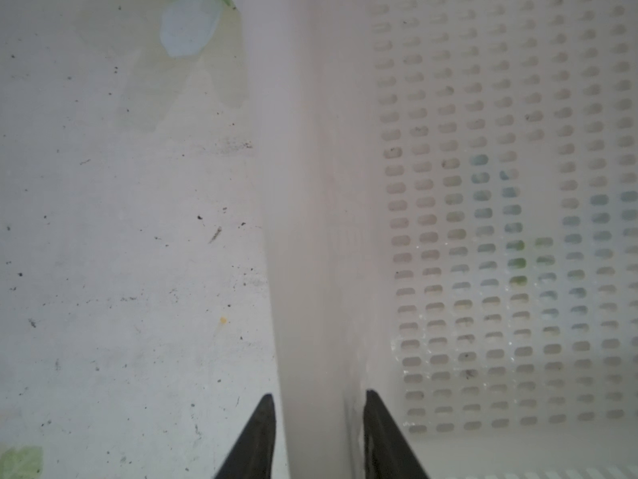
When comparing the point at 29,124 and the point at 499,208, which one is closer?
the point at 499,208

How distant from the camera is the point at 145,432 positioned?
0.554ft

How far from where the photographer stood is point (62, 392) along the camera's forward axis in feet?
0.565

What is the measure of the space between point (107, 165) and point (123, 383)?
13.0cm

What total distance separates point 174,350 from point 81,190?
0.368ft

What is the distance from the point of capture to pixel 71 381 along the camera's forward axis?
0.172 meters

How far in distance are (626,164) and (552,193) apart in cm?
4.2

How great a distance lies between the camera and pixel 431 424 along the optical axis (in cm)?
15.4

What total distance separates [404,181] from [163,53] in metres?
0.165

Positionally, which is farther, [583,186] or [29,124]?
[29,124]

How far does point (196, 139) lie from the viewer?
0.559 ft

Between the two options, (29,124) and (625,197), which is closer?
(625,197)

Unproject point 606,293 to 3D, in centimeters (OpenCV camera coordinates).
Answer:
(16.3, 2.8, 15.2)

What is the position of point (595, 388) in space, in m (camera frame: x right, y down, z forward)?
(0.159, 0.080, 0.151)

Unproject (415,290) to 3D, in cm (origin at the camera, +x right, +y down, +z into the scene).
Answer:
(5.7, 2.9, 15.7)

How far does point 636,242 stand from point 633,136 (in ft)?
0.182

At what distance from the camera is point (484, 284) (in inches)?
6.11

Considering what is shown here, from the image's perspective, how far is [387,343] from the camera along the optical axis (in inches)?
6.20

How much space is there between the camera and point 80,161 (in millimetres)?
174

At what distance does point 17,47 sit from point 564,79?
1.082ft

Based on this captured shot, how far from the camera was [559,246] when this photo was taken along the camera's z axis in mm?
153
